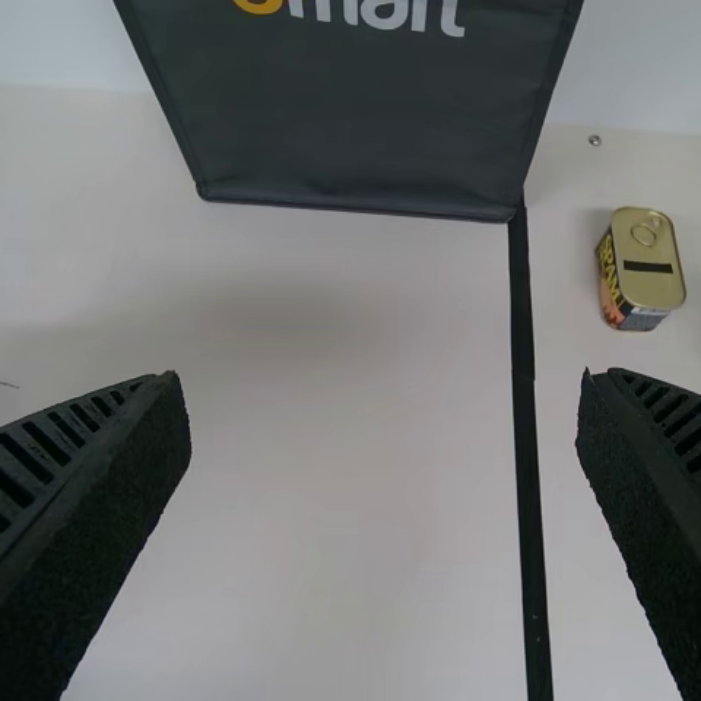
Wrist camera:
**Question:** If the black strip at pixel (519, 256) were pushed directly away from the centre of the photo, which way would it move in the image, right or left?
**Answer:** right

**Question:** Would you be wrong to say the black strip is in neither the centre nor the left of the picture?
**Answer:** no

